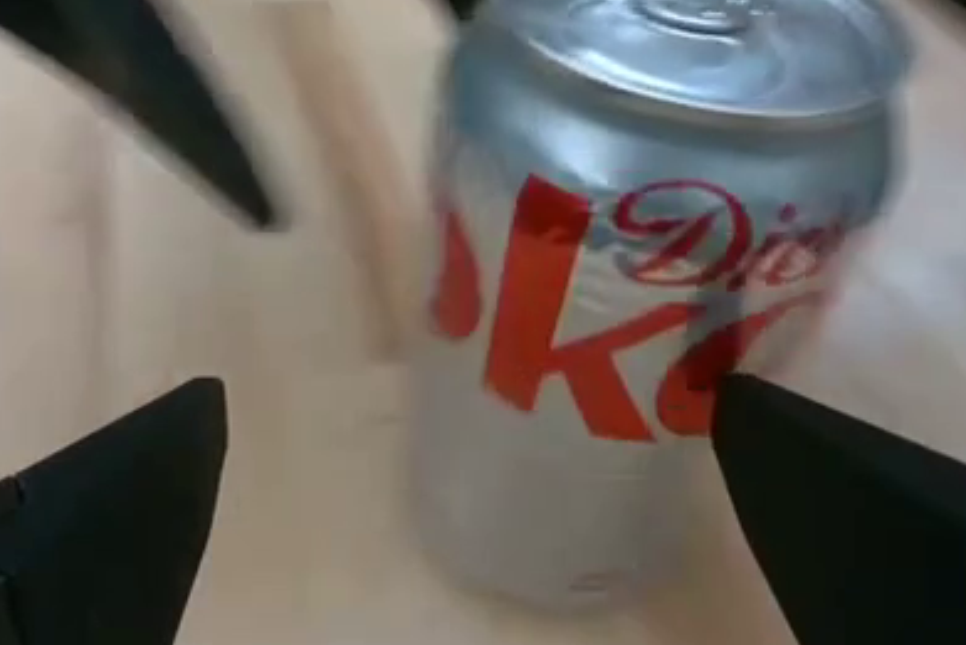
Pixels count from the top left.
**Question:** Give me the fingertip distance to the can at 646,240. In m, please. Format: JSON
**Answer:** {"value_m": 0.032}

